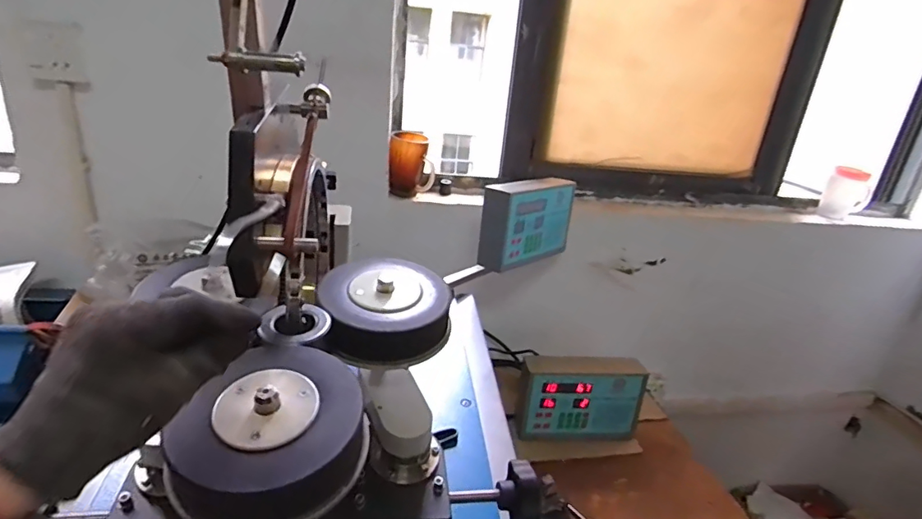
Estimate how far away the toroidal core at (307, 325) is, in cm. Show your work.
Endpoints: (260, 324), (331, 324)
Real size ≈ 6.3 cm
Size in pixels = 331 - 260 = 71 px
Focal length ≈ 500 px
Depth = focal length * real size / size in pixels = 500 * 6.3 / 71 = 44.4 cm
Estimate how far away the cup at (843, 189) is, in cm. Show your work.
Endpoints: (857, 168), (835, 220)
Real size ≈ 13.2 cm
Size in pixels = sqrt((857 - 835)^2 + (220 - 168)^2) = 56 px
Depth = focal length * real size / size in pixels = 500 * 13.2 / 56 = 117.9 cm
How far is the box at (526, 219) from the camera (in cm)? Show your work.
Endpoints: (480, 224), (569, 224)
Real size ≈ 17.3 cm
Size in pixels = 569 - 480 = 89 px
Depth = focal length * real size / size in pixels = 500 * 17.3 / 89 = 97.2 cm
